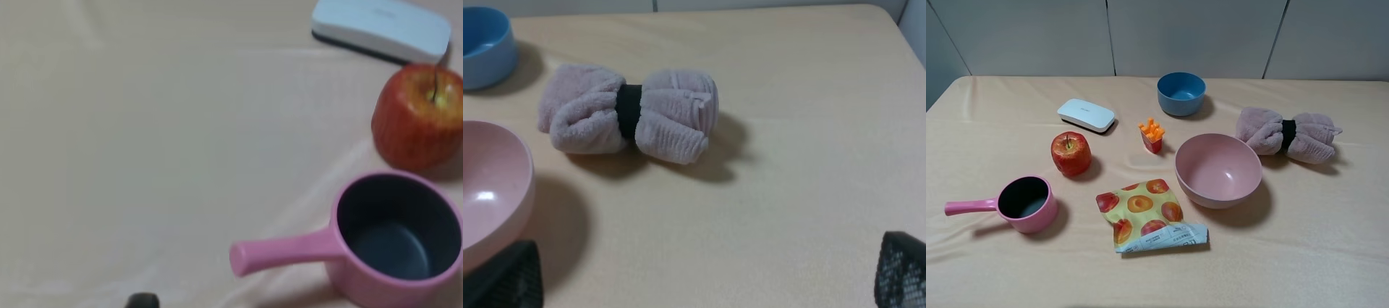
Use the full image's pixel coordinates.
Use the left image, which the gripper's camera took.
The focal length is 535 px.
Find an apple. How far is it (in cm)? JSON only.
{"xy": [419, 117], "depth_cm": 39.6}
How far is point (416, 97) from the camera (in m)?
0.40
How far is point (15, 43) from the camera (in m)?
0.53
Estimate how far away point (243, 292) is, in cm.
37.9
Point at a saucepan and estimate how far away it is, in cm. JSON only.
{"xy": [396, 243], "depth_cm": 39.6}
